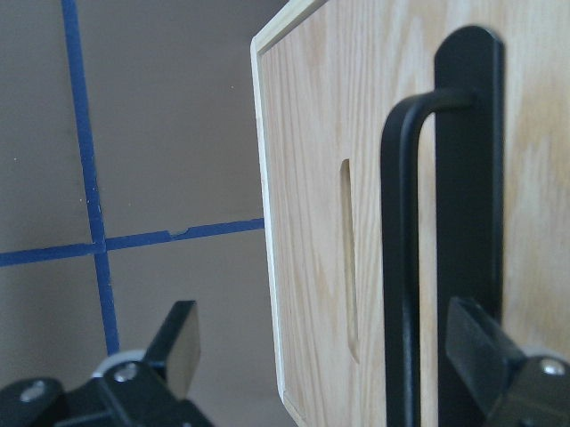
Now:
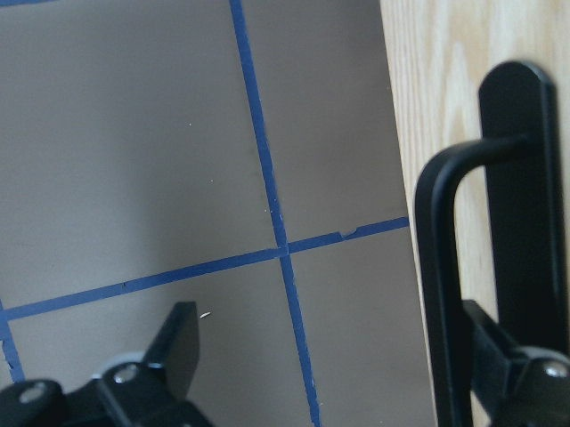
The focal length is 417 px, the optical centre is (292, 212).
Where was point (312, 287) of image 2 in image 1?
[131, 290]
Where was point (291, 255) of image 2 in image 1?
[109, 253]
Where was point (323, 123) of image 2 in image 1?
[158, 112]
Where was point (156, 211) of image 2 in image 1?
out of view
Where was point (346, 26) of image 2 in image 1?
[191, 14]
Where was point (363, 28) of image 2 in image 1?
[210, 20]
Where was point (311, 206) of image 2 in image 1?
[137, 200]
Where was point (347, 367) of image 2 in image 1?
hidden
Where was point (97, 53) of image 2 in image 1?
out of view
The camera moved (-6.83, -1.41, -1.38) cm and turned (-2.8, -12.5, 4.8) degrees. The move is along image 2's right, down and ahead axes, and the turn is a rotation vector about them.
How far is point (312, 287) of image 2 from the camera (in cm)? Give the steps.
Match in image 1: (131, 290)
Lens distortion: small
Without the rotation = (131, 290) rotated by (2.8, 12.5, -4.8) degrees = (235, 274)
Parallax in x = 235 - 312 = -77 px
Pixels from centre = 235 - 292 = -57 px
Depth = (focal length × move right - pixels from centre × move ahead) / parallax = (417 × (-6.83) - (-57) × (-1.38)) / (-77) = (-2848.11 - 78.66) / (-77) = -2926.77 / (-77) = 38.0 cm
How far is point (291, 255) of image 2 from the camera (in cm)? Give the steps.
Match in image 1: (109, 253)
Lens distortion: small
Without the rotation = (109, 253) rotated by (2.8, 12.5, -4.8) degrees = (213, 241)
Parallax in x = 213 - 291 = -78 px
Pixels from centre = 213 - 292 = -79 px
Depth = (focal length × move right - pixels from centre × move ahead) / parallax = (417 × (-6.83) - (-79) × (-1.38)) / (-78) = (-2848.11 - 109.02) / (-78) = -2957.13 / (-78) = 37.9 cm
